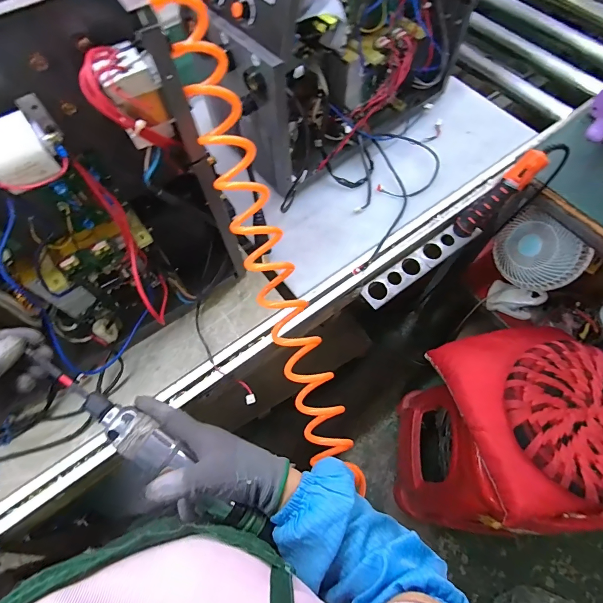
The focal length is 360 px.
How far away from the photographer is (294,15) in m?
0.481

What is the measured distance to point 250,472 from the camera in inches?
13.50

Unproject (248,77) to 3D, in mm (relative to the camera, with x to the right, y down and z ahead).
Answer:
(-82, -348, 553)

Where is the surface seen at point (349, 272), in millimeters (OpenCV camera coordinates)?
(92, -55, 679)

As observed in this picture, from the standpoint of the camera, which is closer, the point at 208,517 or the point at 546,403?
the point at 208,517

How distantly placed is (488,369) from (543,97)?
2.224 ft

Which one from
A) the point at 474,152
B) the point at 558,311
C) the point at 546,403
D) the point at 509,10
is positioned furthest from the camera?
the point at 509,10

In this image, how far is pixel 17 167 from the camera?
34.9 cm

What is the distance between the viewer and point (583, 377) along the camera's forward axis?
2.315ft

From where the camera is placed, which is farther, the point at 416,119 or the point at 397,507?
the point at 397,507

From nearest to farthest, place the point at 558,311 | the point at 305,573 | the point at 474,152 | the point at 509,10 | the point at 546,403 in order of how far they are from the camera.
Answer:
1. the point at 305,573
2. the point at 546,403
3. the point at 474,152
4. the point at 558,311
5. the point at 509,10

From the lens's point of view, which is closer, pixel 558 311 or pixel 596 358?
pixel 596 358

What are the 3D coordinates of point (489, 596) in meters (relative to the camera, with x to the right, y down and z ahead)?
(0.542, 0.850, 1.026)

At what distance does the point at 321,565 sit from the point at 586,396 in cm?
66.1

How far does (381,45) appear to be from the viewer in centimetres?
67.6

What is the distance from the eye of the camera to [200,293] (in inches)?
25.03

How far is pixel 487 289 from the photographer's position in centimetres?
105.6

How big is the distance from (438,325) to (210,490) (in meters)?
1.176

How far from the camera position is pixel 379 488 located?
1.163 m

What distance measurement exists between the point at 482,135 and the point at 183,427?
871mm

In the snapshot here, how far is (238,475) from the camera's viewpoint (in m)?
0.337

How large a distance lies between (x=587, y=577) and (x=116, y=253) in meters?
1.509

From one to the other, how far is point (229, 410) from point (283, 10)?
109.9cm
